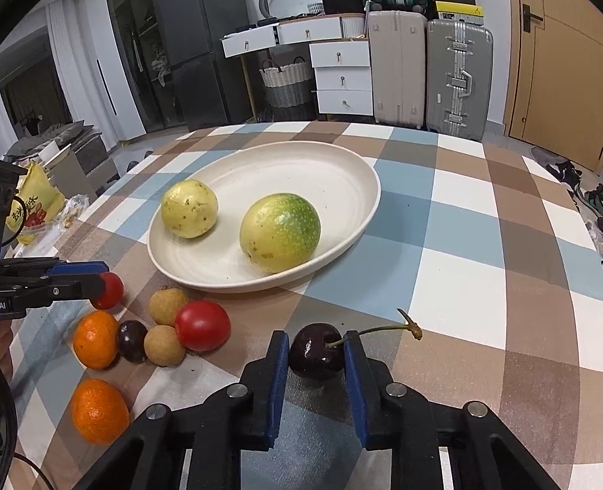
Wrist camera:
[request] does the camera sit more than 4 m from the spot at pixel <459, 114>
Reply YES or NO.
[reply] NO.
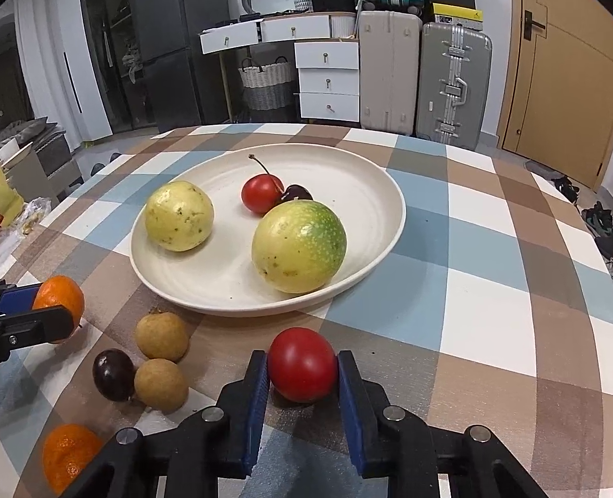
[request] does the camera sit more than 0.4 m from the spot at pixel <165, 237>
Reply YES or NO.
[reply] NO.
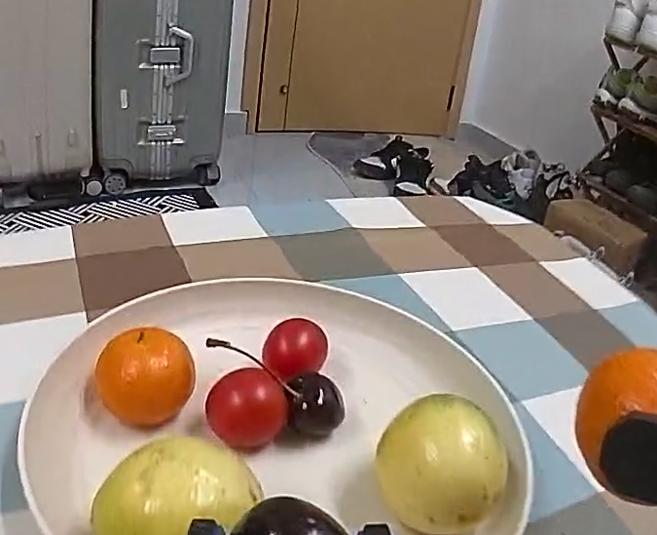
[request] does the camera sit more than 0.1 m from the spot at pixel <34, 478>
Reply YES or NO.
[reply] YES.
